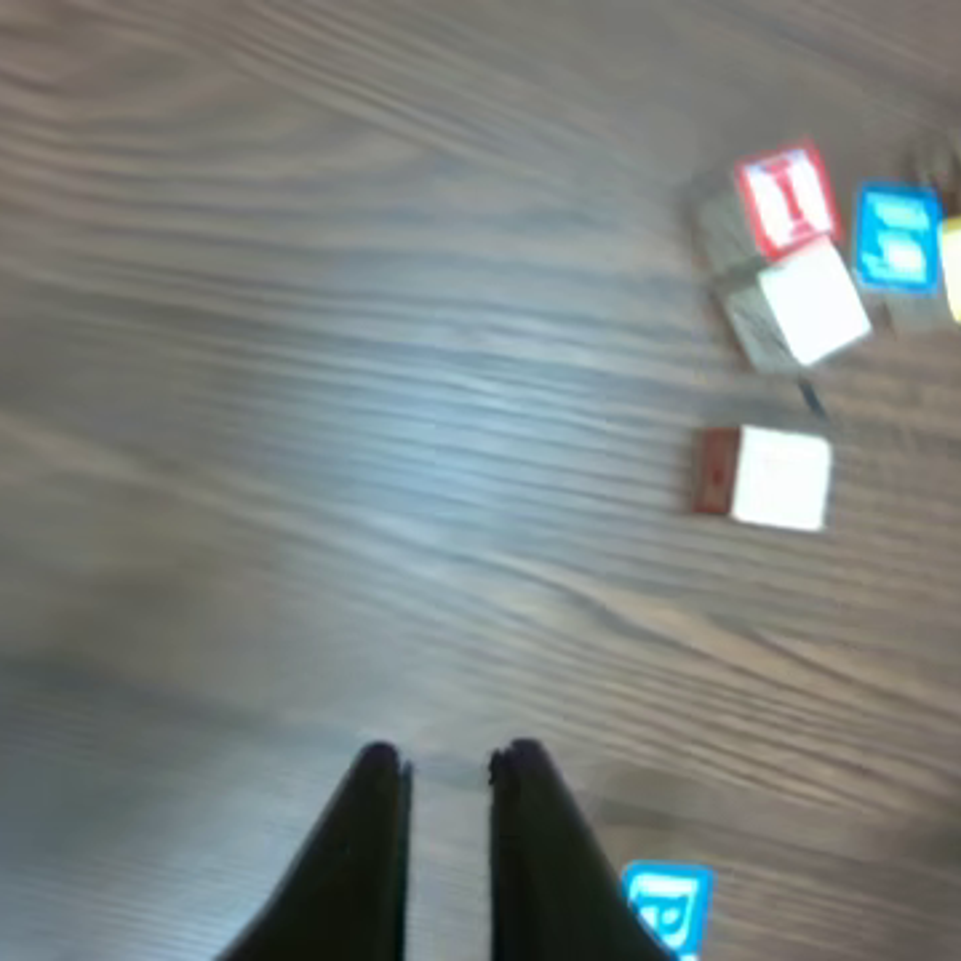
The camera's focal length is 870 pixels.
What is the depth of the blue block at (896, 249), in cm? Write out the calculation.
Actual span: about 3.3 cm
Endpoints: (895, 289), (899, 185)
Apparent span = sqrt((899 - 895)^2 + (289 - 185)^2) = 104 px
Distance = focal length * actual span / apparent span = 870 * 3.3 / 104 = 27.6 cm
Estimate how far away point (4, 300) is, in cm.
26.0
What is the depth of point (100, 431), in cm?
26.7
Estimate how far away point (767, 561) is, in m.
0.312
